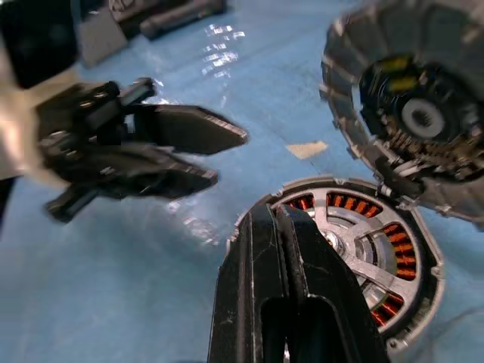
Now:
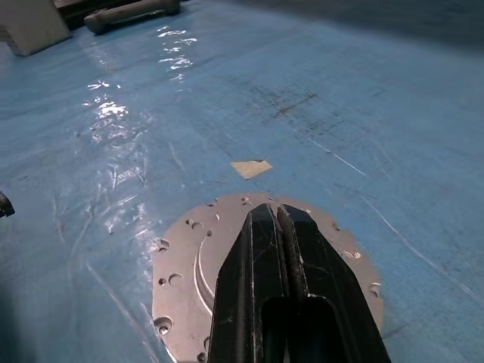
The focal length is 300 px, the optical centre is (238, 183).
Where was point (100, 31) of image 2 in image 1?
[154, 36]
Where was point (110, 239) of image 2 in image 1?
[173, 221]
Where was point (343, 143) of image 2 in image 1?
hidden
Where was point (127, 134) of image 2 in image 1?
hidden
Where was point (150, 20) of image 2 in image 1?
[199, 21]
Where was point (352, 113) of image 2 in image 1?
hidden
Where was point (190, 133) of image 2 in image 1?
[243, 121]
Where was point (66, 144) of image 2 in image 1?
hidden
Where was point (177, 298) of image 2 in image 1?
hidden
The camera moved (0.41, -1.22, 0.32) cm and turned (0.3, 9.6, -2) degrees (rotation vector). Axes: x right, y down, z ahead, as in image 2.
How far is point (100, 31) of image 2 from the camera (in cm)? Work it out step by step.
Same point in image 1: (154, 36)
Lens distortion: small
With the camera's turn undone = (154, 36) rotated by (-0.3, -9.6, 2) degrees = (103, 25)
Shift in y = 25 - 31 = -6 px, too small to triangulate
Depth by eye ≈ 67.5 cm
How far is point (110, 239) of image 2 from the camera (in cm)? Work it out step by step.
Same point in image 1: (173, 221)
Lens distortion: small
With the camera's turn undone = (173, 221) rotated by (-0.3, -9.6, 2) degrees = (116, 221)
Shift in y = 221 - 239 = -18 px
Pixels from centre = 221 - 183 = 38 px
Depth = (focal length * move down - pixels from centre * move ahead) / shift = (300 * (-1.22) - 38 * 0.32) / (-18) = (-366 - 12.16) / (-18) = -378.16 / (-18) = 21.0 cm
